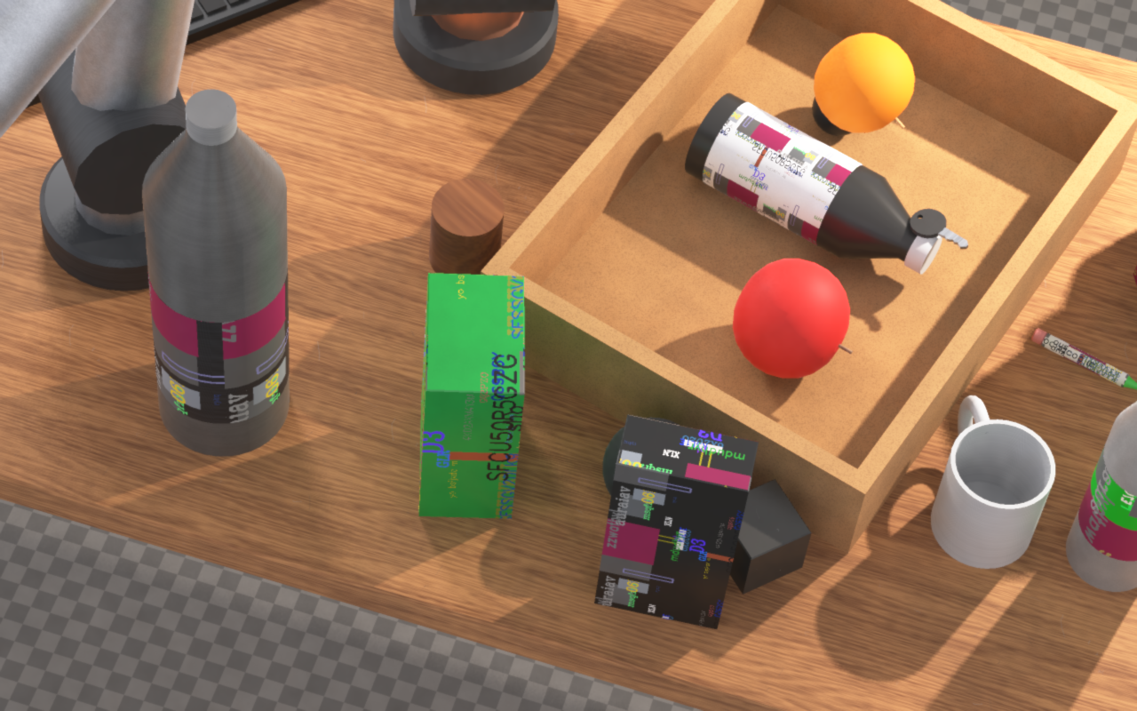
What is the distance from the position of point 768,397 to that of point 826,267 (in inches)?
4.83

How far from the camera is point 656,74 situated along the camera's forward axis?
6.819 ft

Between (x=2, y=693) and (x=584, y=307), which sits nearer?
(x=584, y=307)

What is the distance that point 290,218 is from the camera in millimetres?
2077

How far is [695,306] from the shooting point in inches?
80.89

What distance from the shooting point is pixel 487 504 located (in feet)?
6.339

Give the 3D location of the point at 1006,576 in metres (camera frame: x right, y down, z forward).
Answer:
(0.291, 0.147, 1.950)

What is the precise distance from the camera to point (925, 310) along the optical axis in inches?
81.36

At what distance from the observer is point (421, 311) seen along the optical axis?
203.9 cm

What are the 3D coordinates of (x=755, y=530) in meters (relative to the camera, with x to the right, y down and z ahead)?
(0.121, 0.113, 1.903)

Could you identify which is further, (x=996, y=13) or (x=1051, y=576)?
(x=996, y=13)

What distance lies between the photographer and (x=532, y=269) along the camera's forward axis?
202.0 cm

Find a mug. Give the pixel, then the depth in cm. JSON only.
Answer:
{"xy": [991, 489], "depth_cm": 198.4}

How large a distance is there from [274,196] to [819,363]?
16.39 inches

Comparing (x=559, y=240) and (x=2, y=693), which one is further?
(x=2, y=693)

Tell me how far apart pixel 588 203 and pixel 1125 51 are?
157.1 cm

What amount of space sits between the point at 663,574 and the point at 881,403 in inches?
9.48

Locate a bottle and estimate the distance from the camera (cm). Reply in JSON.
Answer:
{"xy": [218, 283], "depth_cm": 179.9}

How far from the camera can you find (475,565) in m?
1.926
